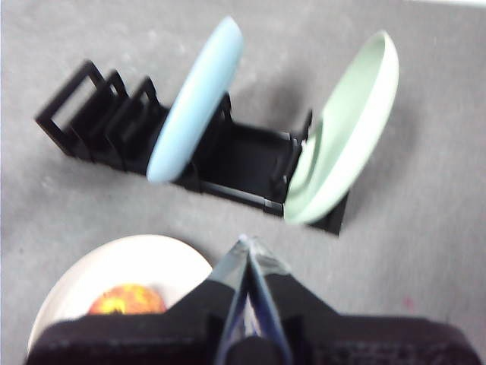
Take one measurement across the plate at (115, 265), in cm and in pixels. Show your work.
True size ~ 17.3 cm
Edges: (41, 306), (201, 254)
Size in the image = sqrt((201 - 41)**2 + (306 - 254)**2) = 168 px
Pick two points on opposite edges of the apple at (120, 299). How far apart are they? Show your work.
True size ~ 6.0 cm
Edges: (96, 299), (162, 299)
Size in the image = 162 - 96 = 66 px
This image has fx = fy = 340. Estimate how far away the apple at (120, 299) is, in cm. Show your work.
Depth = focal length * true size / size in the image = 340 * 6.0 / 66 = 30.9 cm
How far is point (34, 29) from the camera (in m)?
0.691
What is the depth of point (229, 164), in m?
0.457
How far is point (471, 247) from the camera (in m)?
0.366
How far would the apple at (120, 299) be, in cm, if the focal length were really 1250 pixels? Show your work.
Depth = focal length * true size / size in the image = 1250 * 6.0 / 66 = 113.6 cm
